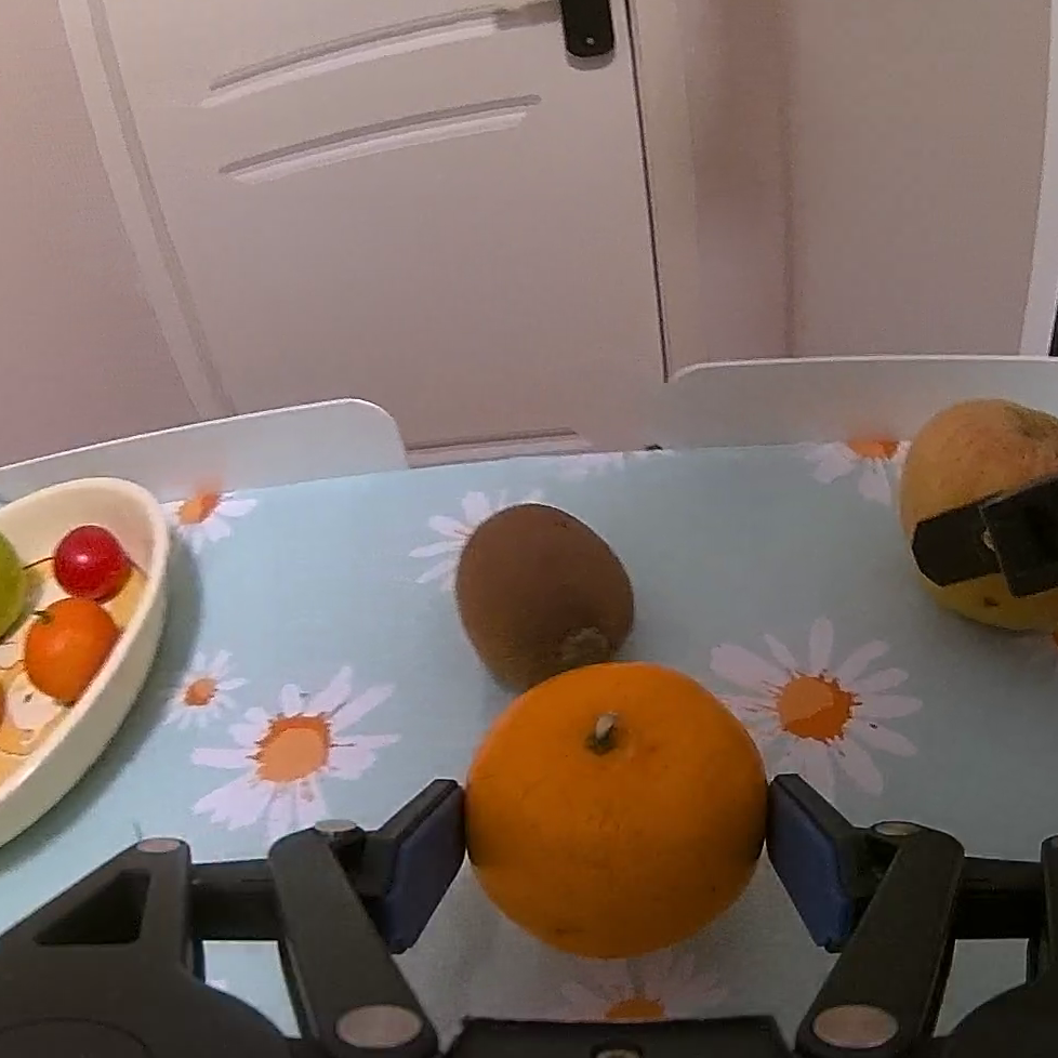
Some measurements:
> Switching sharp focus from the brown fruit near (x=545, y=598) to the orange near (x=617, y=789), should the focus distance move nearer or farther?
Nearer
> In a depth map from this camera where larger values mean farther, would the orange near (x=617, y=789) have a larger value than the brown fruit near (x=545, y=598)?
No
